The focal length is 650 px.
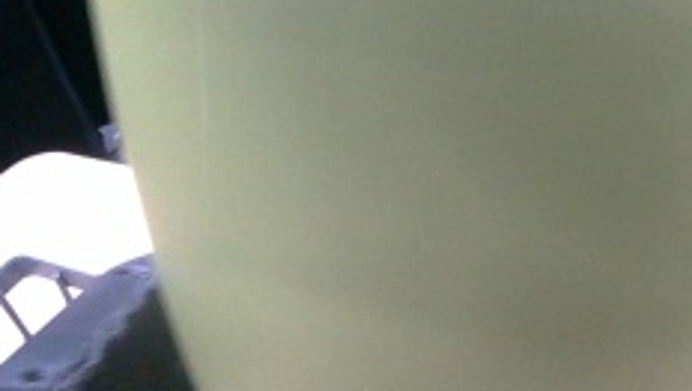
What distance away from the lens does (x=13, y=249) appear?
0.427 meters

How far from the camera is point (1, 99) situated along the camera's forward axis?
47.02 inches

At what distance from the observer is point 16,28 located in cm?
119.6

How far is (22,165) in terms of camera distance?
0.510 meters

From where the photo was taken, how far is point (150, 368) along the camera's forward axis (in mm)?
81

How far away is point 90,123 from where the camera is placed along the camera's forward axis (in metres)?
1.377

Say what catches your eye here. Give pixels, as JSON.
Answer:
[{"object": "bottle", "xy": [439, 183]}]

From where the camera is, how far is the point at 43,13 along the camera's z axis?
1.237 m
